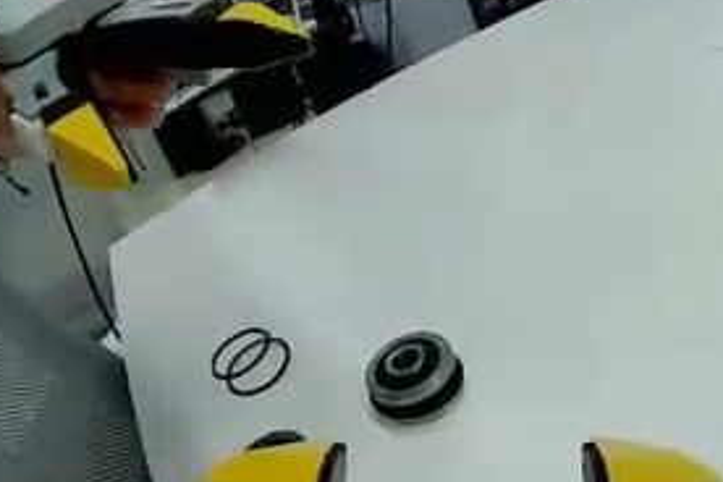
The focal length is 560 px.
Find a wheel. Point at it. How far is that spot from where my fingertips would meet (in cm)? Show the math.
Where the fingertips would meet: pixel (462, 438), depth ~ 12.5 cm
Wheel: pixel (412, 375), depth ~ 22.5 cm
Forward = object depth - fingertip depth = 22.5 - 12.5 = 10.0 cm
Right of the fingertips ~ -1.8 cm
Down from the fingertips ~ 1.9 cm
Distance = sqrt(forward**2 + right**2 + down**2) = sqrt(10.0**2 + (-1.8)**2 + 1.9**2) = 10.3 cm
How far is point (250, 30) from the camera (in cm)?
24.5
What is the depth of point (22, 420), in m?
0.222
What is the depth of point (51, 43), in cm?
21.7
